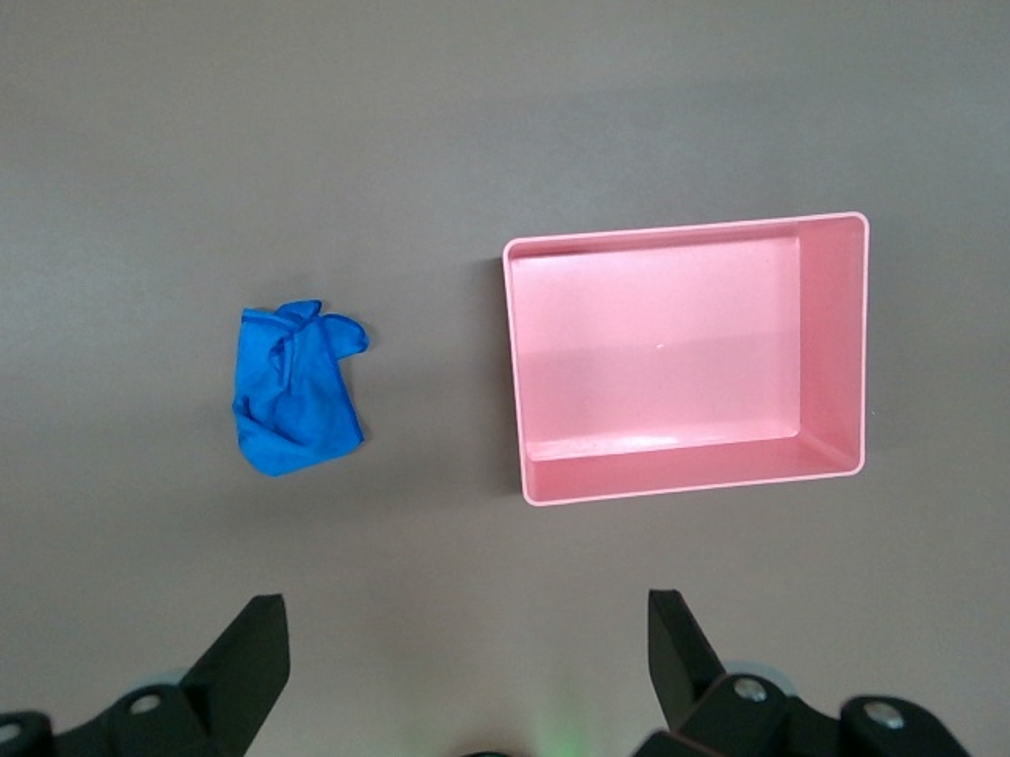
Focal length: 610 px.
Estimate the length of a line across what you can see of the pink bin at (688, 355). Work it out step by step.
True size ≈ 32.5 cm
Opposite edges: (515, 373), (863, 345)
Size in the image = √((863 - 515)² + (373 - 345)²) = 349 px
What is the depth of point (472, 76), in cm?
58.1
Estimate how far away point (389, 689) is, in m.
0.699
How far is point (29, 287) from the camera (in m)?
0.606
